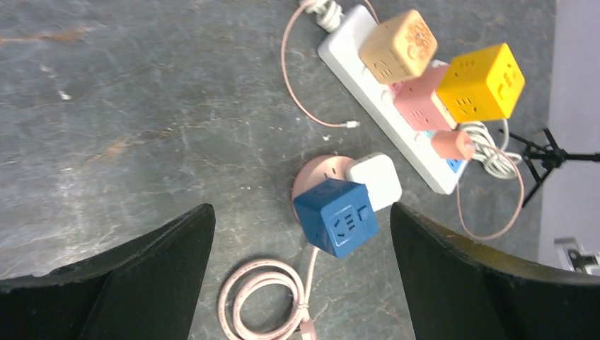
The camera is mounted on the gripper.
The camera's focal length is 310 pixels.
> Measured from the camera, what are the coordinates of the white adapter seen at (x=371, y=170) along x right, y down, z forward? Please use metres.
(0.078, -0.001, 0.359)
